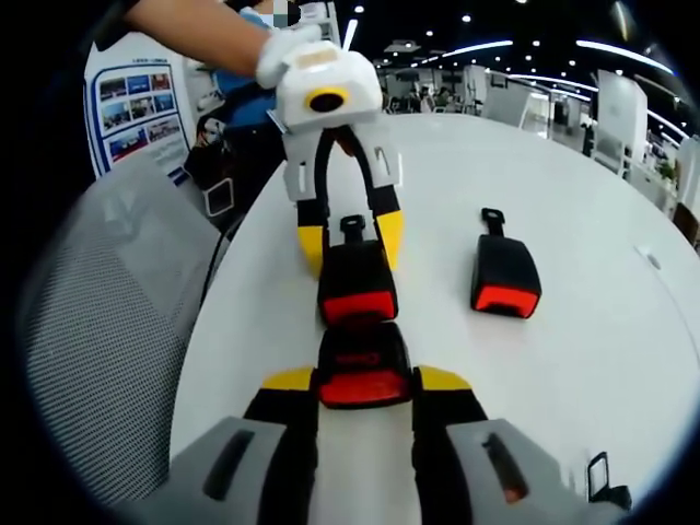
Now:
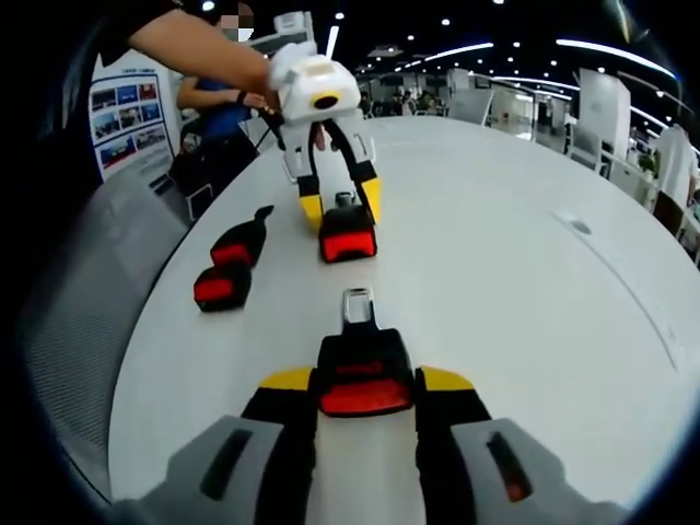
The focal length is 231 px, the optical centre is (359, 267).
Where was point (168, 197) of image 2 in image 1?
[187, 189]
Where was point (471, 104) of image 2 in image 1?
[505, 104]
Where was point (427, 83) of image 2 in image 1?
[443, 79]
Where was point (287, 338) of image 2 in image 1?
hidden
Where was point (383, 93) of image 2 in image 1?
[399, 88]
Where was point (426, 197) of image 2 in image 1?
[542, 221]
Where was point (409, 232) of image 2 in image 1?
[555, 270]
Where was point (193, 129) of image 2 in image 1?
[214, 116]
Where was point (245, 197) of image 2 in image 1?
hidden
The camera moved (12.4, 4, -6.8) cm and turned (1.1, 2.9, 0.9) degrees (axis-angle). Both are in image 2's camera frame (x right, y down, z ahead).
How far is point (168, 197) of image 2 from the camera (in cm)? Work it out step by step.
Match in image 1: (187, 189)
Lens distortion: too large to triangulate
Depth ≈ 139.5 cm
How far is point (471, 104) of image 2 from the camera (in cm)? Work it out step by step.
Match in image 1: (505, 104)
Lens distortion: too large to triangulate
Depth ≈ 109.6 cm
